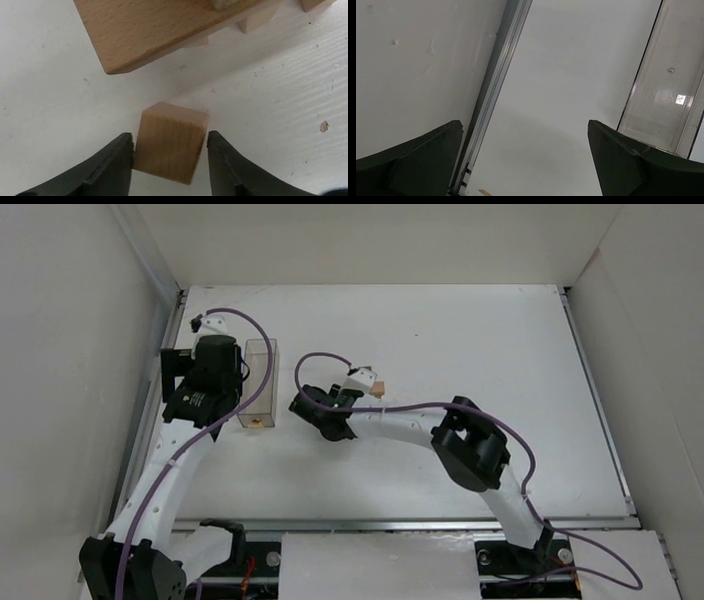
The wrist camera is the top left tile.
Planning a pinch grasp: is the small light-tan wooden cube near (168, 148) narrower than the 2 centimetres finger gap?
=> no
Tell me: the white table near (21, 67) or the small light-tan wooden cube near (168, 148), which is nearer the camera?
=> From the camera's viewpoint, the closer of the white table near (21, 67) and the small light-tan wooden cube near (168, 148) is the small light-tan wooden cube.
